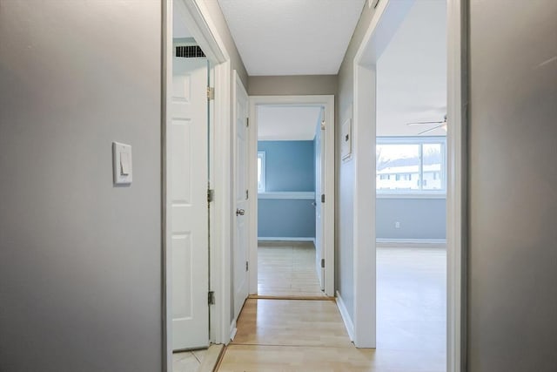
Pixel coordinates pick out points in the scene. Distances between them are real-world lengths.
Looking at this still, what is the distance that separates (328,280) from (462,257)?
2.23m

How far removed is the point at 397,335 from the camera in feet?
7.17

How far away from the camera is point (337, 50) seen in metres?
2.42

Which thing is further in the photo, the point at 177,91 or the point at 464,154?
the point at 177,91

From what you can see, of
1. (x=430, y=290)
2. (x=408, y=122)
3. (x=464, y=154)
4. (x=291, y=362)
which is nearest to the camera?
(x=464, y=154)

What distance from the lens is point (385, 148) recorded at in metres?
5.89

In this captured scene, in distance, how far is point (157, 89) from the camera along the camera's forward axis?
3.18ft

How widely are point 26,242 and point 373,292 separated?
202 cm

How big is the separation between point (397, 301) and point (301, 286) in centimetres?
103

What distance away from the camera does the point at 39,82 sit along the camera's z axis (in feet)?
1.75

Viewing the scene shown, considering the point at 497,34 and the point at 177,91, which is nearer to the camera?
the point at 497,34

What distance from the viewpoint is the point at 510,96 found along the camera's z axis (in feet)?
2.19

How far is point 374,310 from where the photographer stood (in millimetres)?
2021

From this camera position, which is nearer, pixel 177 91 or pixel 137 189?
pixel 137 189

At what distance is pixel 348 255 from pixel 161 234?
172 cm

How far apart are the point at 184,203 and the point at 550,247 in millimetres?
1777

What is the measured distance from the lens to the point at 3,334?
0.48 meters

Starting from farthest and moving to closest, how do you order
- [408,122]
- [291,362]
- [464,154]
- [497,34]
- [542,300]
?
[408,122], [291,362], [464,154], [497,34], [542,300]

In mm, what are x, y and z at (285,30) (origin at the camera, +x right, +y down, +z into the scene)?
(56, -1176, 2102)

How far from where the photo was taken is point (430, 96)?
3.52 metres

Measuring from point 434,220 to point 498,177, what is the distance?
222 inches

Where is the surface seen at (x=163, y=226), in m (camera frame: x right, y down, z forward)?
(-0.42, 0.15, 1.01)

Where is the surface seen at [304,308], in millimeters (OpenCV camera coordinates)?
(243, 1159, 2631)
